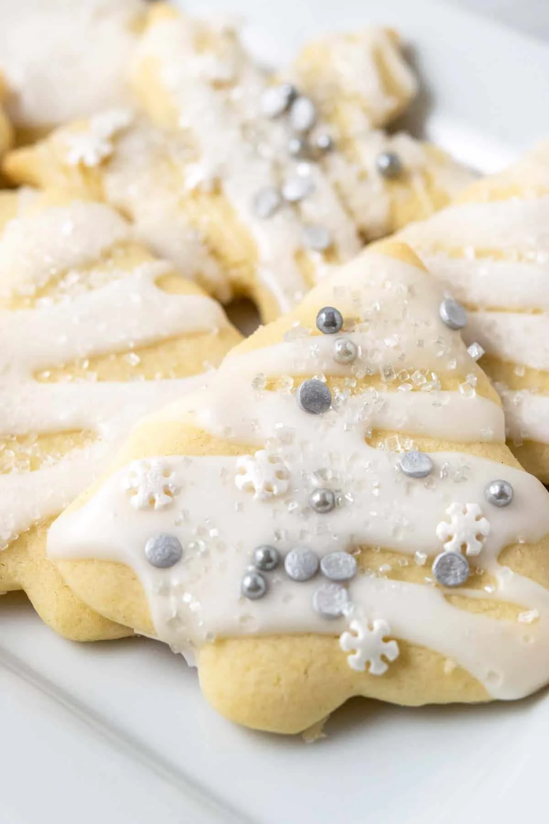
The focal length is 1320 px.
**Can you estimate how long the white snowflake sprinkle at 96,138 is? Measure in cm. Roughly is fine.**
1 centimetre.

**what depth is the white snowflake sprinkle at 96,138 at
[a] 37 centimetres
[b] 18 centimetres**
b

